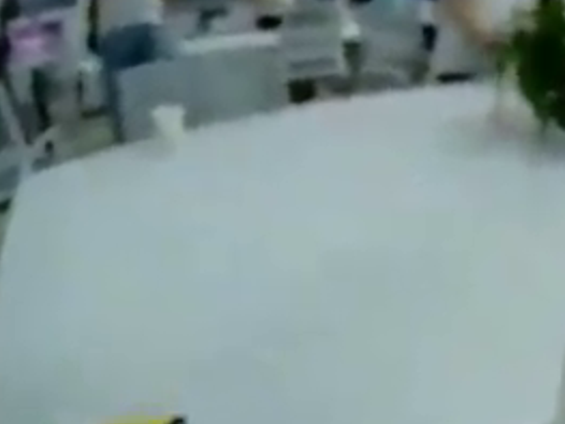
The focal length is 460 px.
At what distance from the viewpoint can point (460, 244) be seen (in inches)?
20.82

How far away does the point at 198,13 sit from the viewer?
4696 millimetres

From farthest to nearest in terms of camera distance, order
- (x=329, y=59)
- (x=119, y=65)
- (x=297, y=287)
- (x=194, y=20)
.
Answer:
(x=194, y=20) → (x=329, y=59) → (x=119, y=65) → (x=297, y=287)

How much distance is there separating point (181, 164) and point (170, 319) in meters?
0.472

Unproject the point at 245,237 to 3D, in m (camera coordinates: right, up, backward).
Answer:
(-0.049, -0.033, -0.602)

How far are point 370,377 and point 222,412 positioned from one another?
0.129 meters

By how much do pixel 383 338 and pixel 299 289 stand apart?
0.118m

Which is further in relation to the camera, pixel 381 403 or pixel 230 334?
pixel 230 334

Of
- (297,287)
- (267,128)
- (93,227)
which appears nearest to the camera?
(297,287)

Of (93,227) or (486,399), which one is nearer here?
(486,399)

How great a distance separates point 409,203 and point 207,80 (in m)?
0.707

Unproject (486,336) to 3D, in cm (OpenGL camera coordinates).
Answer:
(18.4, -11.7, -38.0)

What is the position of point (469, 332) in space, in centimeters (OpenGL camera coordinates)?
(17.1, -11.4, -39.1)

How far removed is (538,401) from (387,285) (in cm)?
20.8

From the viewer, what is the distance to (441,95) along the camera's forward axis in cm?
125.5

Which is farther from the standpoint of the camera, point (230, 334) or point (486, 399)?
point (230, 334)

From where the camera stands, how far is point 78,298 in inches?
20.34

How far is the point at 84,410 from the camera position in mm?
362

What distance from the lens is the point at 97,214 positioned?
72.4 centimetres

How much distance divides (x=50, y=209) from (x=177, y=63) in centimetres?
51.1

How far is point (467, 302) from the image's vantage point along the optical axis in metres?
0.430

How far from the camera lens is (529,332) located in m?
0.374

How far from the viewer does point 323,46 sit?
2970mm
